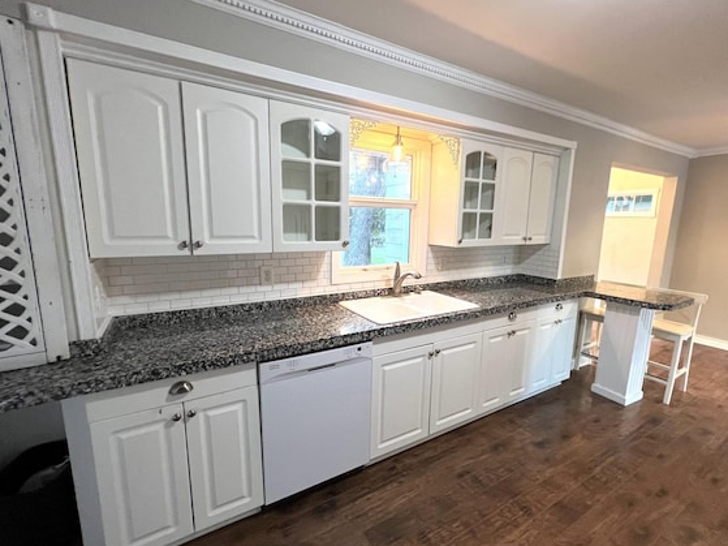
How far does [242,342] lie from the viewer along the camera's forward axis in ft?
5.32

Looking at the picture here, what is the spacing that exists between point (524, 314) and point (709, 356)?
3077 millimetres

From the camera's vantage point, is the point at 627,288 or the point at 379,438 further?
the point at 627,288

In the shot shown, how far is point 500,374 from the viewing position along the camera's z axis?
253cm

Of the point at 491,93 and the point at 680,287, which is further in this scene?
the point at 680,287

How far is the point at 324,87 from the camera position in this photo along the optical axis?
69.7 inches

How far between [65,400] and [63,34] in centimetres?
134

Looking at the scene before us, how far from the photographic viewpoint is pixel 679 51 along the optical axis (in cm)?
189

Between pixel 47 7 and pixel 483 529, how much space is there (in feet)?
9.00

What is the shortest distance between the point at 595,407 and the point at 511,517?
1.54m

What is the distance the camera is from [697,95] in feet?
8.25

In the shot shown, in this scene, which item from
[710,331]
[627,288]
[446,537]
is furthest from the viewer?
[710,331]

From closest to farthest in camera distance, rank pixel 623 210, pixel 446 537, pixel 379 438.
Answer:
1. pixel 446 537
2. pixel 379 438
3. pixel 623 210

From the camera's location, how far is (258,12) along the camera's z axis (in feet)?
5.51

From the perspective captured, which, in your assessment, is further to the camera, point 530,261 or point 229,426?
point 530,261

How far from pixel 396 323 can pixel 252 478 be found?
101 centimetres

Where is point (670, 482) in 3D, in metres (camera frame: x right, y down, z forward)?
(1.78, 1.22, 1.97)

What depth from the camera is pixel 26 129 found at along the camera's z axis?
4.21 ft

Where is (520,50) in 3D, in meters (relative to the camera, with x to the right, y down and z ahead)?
(0.90, -1.27, 2.00)

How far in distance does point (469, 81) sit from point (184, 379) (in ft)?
7.96

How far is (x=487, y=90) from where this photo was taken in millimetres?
2486

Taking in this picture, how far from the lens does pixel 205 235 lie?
1.67 metres

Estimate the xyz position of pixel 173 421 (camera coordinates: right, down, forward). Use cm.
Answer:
(-75, 59, 142)
